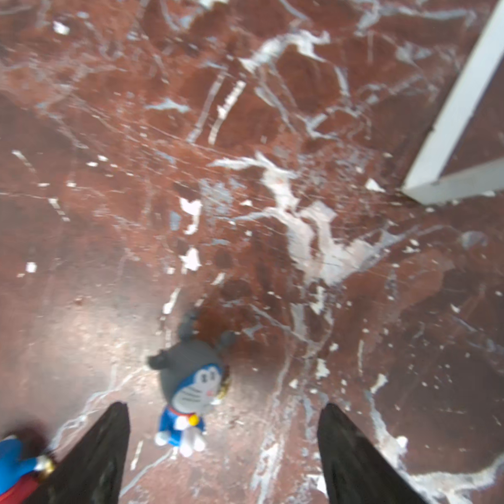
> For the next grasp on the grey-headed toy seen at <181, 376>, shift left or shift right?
Left, no doubt.
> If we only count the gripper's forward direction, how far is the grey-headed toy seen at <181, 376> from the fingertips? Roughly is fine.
Around 0.02 meters to go.
